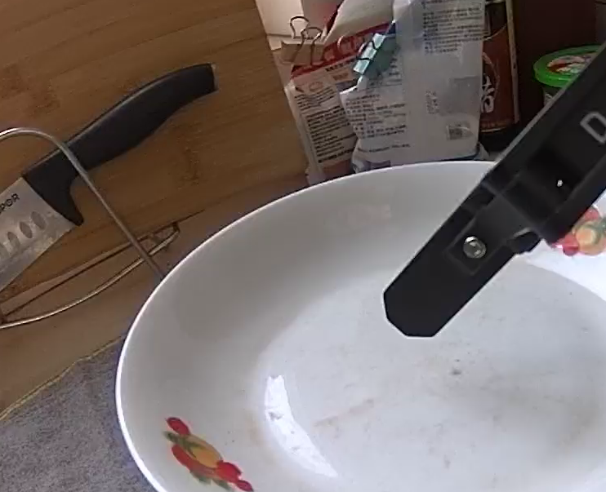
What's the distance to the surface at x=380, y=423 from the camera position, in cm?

16.4 centimeters

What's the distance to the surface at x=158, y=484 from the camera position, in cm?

11.9 centimeters

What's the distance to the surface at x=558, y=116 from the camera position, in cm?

10.2 centimeters

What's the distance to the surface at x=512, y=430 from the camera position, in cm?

15.2 centimeters

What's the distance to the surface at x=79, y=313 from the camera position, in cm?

41.8 centimeters

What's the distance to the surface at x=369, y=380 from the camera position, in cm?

17.9 centimeters

